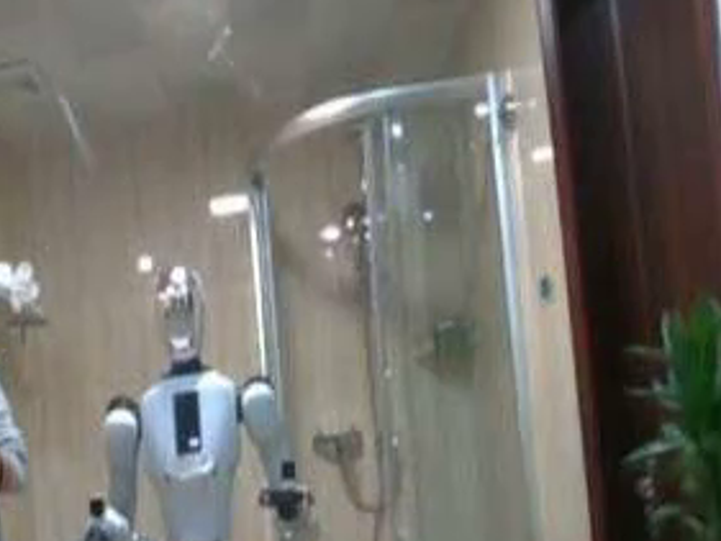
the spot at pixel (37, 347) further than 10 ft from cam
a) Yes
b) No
b) No
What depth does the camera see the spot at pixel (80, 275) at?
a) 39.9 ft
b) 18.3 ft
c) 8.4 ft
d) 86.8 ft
c) 8.4 ft
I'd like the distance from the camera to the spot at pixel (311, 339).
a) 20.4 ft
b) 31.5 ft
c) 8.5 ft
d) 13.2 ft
c) 8.5 ft
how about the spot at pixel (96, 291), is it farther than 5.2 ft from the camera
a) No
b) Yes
b) Yes
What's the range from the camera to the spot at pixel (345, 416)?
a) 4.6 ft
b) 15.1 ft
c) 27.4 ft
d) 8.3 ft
d) 8.3 ft
